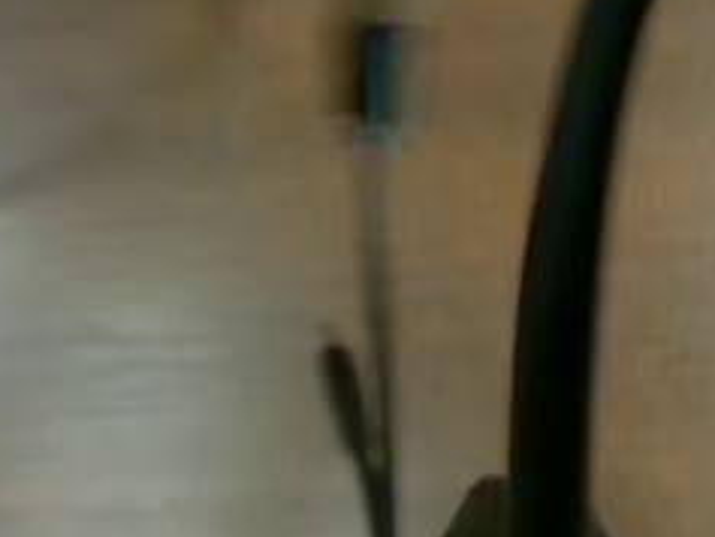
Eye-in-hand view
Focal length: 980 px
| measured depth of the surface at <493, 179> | 23.9 cm |
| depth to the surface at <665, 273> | 24.2 cm |
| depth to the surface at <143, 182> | 26.7 cm |
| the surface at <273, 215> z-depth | 26.4 cm |
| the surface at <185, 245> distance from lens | 27.8 cm |
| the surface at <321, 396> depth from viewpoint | 30.1 cm |
